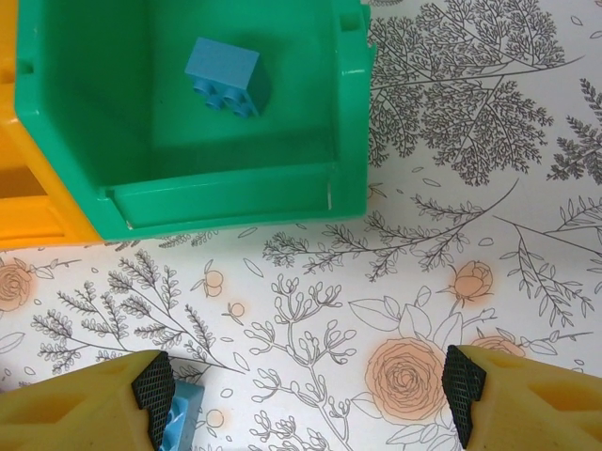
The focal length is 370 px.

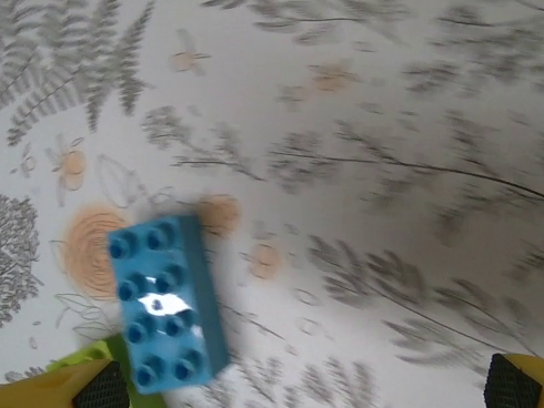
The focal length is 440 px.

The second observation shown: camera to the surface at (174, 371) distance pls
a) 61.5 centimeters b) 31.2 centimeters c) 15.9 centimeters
c
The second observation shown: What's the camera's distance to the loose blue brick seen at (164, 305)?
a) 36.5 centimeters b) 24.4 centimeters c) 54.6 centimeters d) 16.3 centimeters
d
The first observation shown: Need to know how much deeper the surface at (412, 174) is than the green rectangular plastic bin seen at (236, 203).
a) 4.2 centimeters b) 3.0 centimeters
b
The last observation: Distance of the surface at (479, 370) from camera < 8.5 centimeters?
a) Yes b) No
b
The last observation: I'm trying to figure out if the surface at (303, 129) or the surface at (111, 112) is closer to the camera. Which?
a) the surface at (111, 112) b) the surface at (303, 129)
b
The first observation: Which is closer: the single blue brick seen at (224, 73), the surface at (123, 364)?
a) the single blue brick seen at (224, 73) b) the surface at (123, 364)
b
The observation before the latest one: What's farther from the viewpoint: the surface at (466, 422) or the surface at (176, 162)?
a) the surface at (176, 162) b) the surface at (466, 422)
a
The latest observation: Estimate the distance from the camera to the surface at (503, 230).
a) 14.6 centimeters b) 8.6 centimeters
a
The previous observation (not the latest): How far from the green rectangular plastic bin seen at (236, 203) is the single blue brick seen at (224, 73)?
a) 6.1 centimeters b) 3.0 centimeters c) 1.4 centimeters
a
